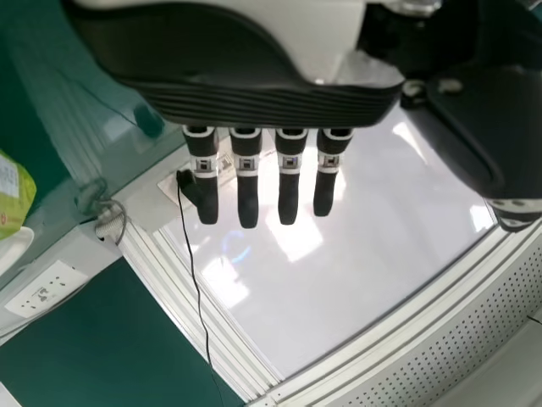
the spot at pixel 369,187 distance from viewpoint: 65.5 cm
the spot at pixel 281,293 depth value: 64.8 cm
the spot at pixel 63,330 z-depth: 59.3 cm
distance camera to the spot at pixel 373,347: 64.8 cm
